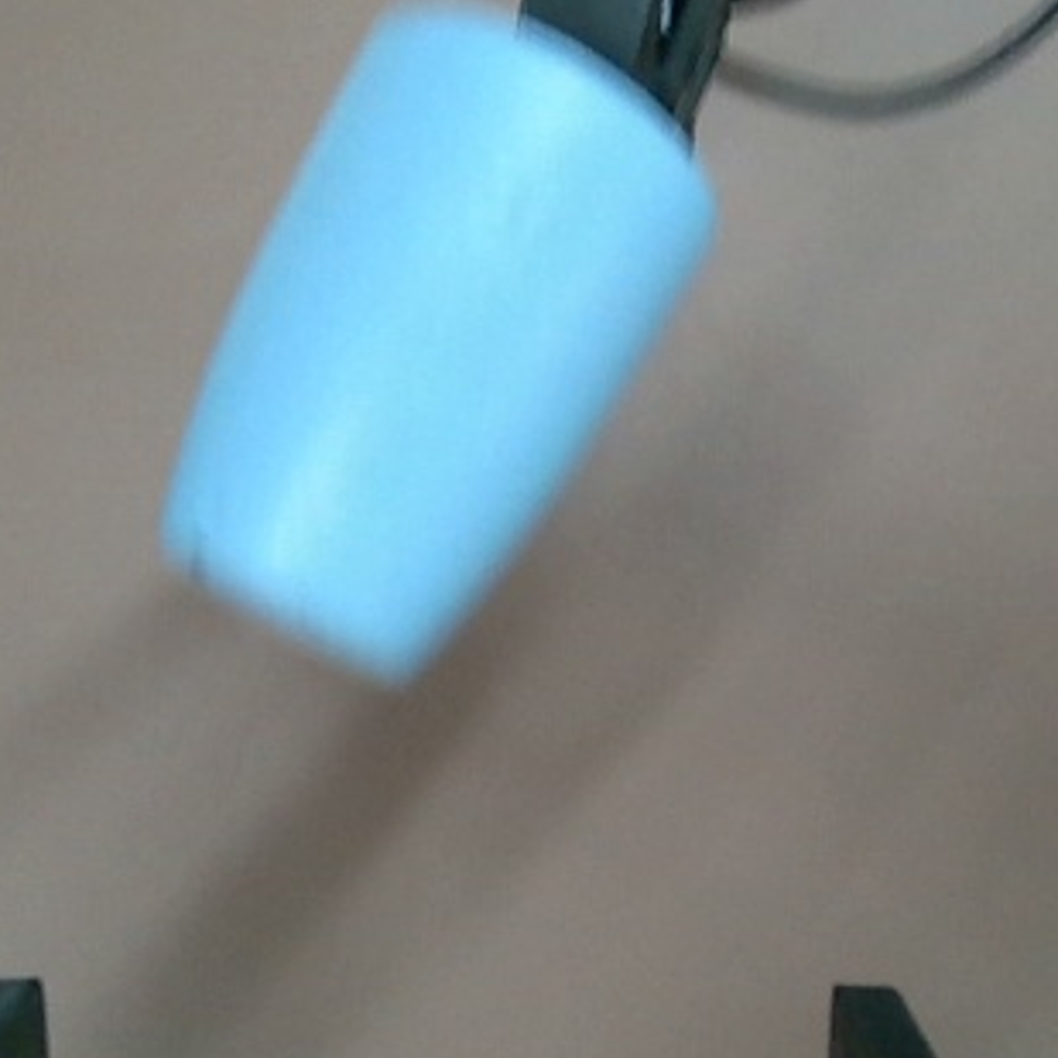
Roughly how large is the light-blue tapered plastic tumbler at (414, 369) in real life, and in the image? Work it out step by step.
True span ≈ 14.7 cm
Endpoints: (278, 621), (587, 53)
Span in the image = √((587 - 278)² + (621 - 53)²) = 647 px
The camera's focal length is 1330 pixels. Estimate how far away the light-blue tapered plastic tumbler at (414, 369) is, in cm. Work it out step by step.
Depth = focal length · true span / span in the image = 1330 · 14.7 / 647 = 30.2 cm
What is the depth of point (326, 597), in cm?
30.0
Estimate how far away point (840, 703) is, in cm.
68.8
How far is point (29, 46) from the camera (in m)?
0.712
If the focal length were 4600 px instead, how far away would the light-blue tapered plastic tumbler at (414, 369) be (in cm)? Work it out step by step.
Depth = focal length · true span / span in the image = 4600 · 14.7 / 647 = 104.5 cm
